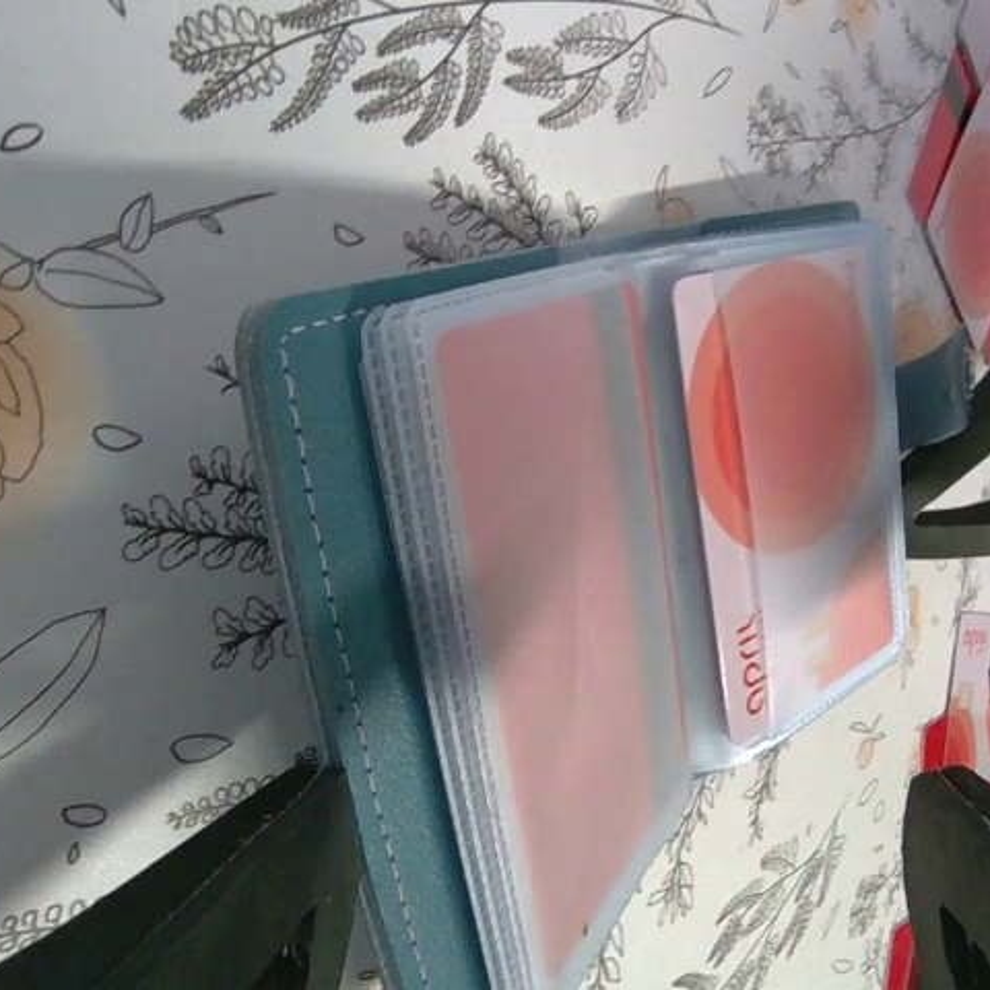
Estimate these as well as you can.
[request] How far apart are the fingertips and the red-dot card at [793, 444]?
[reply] around 0.089 m
